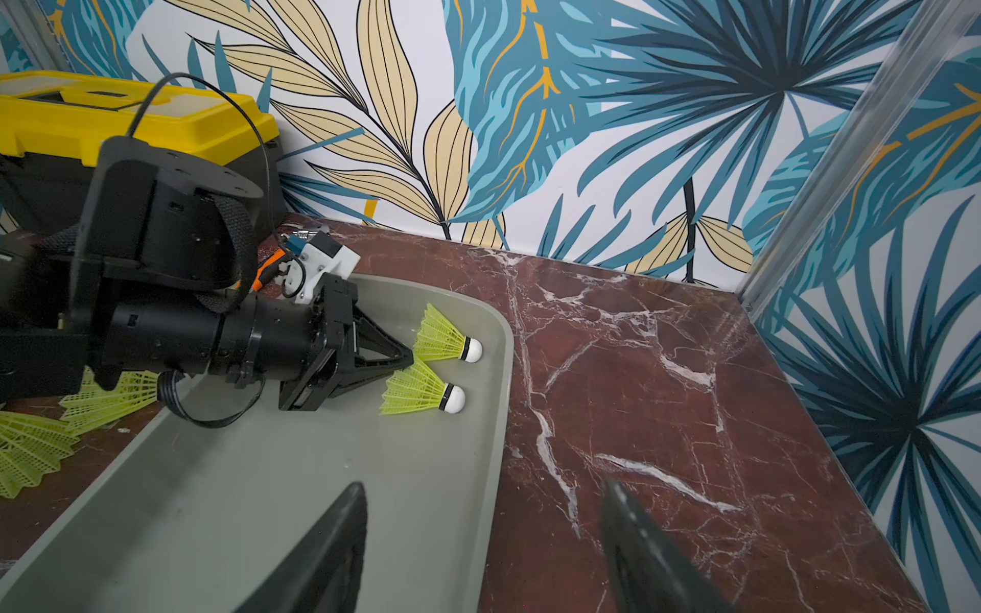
- gripper approach offset of the neon yellow-green shuttlecock located at (93, 407): 16.1 centimeters
- lateral correction for the neon yellow-green shuttlecock located at (93, 407): left
